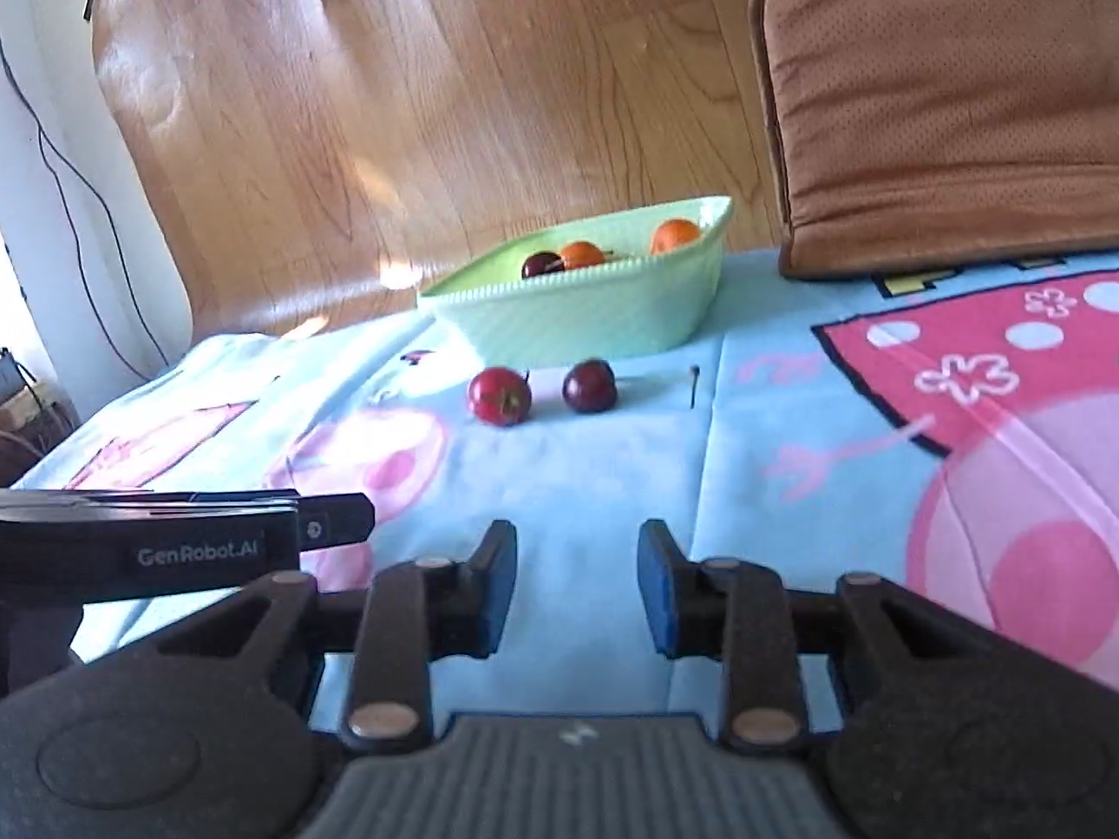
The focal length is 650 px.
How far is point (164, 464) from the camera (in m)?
0.398
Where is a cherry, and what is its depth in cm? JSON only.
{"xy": [591, 391], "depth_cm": 28.7}
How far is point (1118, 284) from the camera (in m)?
0.246
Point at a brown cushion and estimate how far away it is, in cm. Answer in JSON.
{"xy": [971, 97], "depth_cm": 39.0}
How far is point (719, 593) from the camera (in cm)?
9.5
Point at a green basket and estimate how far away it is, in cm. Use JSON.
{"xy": [634, 304], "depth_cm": 31.9}
